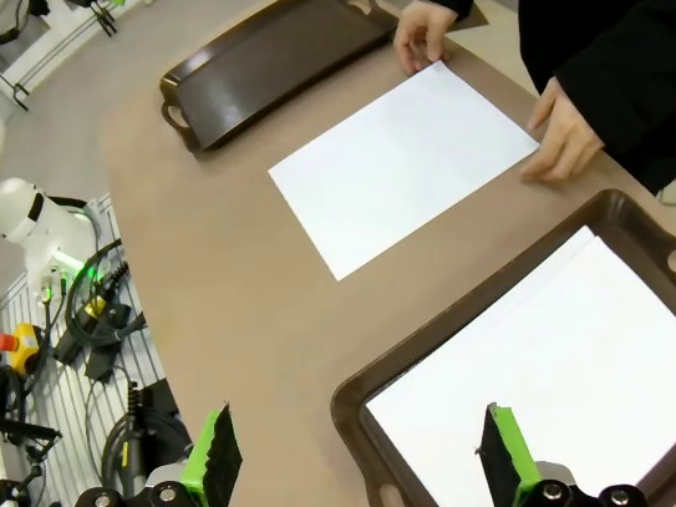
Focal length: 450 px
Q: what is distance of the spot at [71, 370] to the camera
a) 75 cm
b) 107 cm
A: a)
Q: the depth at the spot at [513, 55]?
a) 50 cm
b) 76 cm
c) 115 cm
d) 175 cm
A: d)
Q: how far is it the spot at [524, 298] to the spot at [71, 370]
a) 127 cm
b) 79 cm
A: b)
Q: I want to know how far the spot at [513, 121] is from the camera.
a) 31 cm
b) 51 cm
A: b)
